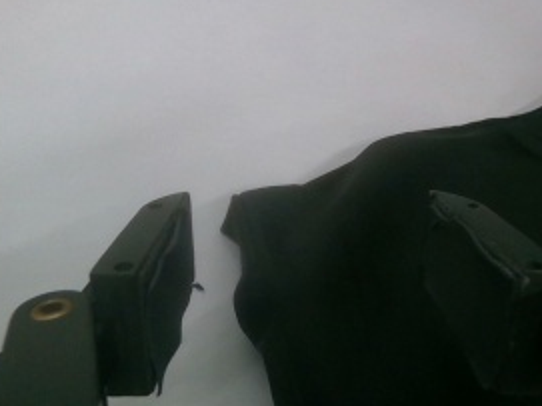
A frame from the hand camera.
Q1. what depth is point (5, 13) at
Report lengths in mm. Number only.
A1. 205

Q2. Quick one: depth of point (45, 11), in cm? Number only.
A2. 21.2

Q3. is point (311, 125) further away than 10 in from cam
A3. nope

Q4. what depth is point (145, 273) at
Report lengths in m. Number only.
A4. 0.071

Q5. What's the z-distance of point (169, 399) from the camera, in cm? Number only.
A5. 12.7

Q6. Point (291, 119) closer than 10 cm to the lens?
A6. nope

